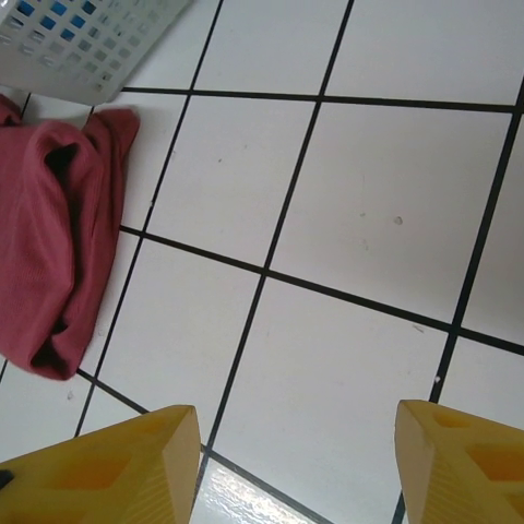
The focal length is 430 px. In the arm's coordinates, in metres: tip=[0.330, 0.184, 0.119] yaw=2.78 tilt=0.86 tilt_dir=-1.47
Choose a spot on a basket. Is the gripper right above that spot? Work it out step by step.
Basket: pixel (69, 49)
Spot straight below the gripper: (408, 406)
Offset right in the picture ≈ -0.170 m
Offset up in the picture ≈ 0.209 m
Picture right, in the arm's axes = (cos(yaw), sin(yaw)) = (cos(2.78), sin(2.78)) = (-0.935, 0.354)
Picture up, in the arm's axes = (-sin(yaw), cos(yaw)) = (-0.354, -0.935)
Move = offset right × picture right + offset up × picture up = -0.170 × (-0.935, 0.354) + 0.209 × (-0.354, -0.935) = (0.085, -0.256) m
Target = tip + move = (0.330, 0.184) + (0.085, -0.256) = (0.415, -0.072) m
Distance to move = √(0.085² + (-0.256)²) = 0.270 m
Lined up (within 0.02 m)? 0.270 ≥ 0.02, so no
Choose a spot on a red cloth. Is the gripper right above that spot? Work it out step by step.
Red cloth: pixel (35, 191)
Spot straight below the gripper: (408, 406)
Offset right in the picture ≈ -0.227 m
Offset up in the picture ≈ 0.139 m
Picture right, in the arm's axes = (cos(yaw), sin(yaw)) = (cos(2.78), sin(2.78)) = (-0.935, 0.354)
Picture up, in the arm's axes = (-sin(yaw), cos(yaw)) = (-0.354, -0.935)
Move = offset right × picture right + offset up × picture up = -0.227 × (-0.935, 0.354) + 0.139 × (-0.354, -0.935) = (0.163, -0.210) m
Target = tip + move = (0.330, 0.184) + (0.163, -0.210) = (0.493, -0.026) m
Distance to move = √(0.163² + (-0.210)²) = 0.266 m
Lined up (within 0.02 m)? 0.266 ≥ 0.02, so no
